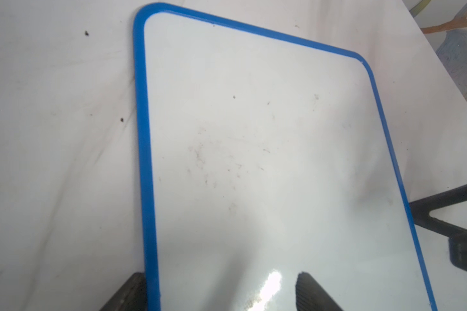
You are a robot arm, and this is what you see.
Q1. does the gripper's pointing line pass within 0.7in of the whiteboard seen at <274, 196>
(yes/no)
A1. No

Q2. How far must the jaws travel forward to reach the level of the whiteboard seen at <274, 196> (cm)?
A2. 4.8cm

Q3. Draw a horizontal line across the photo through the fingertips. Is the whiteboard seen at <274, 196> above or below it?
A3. Above

